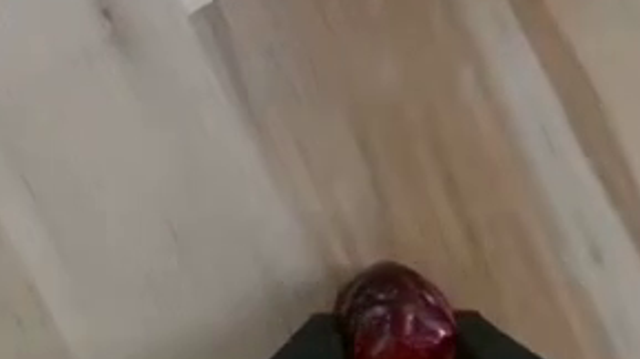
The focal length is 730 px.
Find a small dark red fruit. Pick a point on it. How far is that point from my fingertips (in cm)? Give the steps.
Where the fingertips would meet: pixel (404, 344), depth ~ 10.9 cm
Small dark red fruit: pixel (395, 309), depth ~ 9.9 cm
Forward = object depth - fingertip depth = 9.9 - 10.9 = -1.0 cm
Right of the fingertips ~ -0.2 cm
Down from the fingertips ~ -0.6 cm
Distance = sqrt(forward**2 + right**2 + down**2) = sqrt((-1.0)**2 + (-0.2)**2 + (-0.6)**2) = 1.2 cm
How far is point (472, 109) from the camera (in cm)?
11.0
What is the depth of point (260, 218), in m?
0.115
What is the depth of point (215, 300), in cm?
11.7
